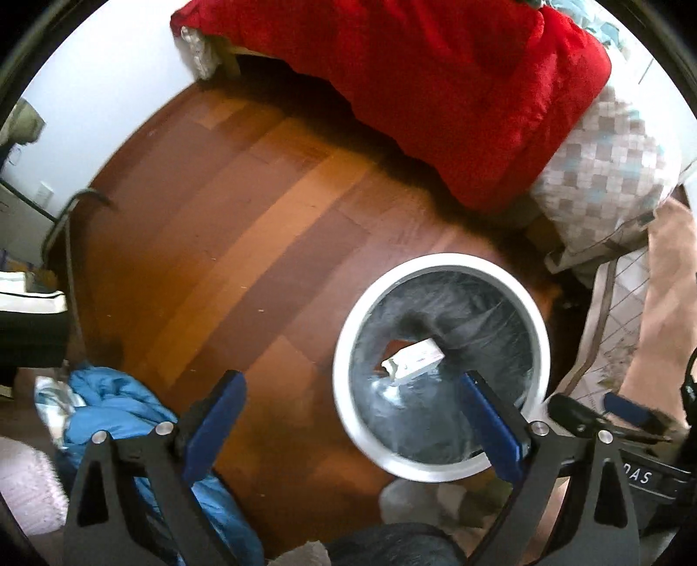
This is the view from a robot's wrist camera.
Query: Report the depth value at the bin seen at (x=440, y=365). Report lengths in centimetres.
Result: around 46.5 centimetres
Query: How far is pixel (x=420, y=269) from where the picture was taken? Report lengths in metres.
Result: around 0.270 metres
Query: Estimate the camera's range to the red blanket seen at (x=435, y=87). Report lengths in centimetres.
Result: around 35.3 centimetres
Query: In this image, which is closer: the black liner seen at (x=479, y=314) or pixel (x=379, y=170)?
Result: the black liner seen at (x=479, y=314)
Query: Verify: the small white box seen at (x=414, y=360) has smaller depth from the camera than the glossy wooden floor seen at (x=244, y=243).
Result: yes
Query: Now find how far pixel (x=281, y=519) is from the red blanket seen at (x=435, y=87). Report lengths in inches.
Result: around 36.6 inches
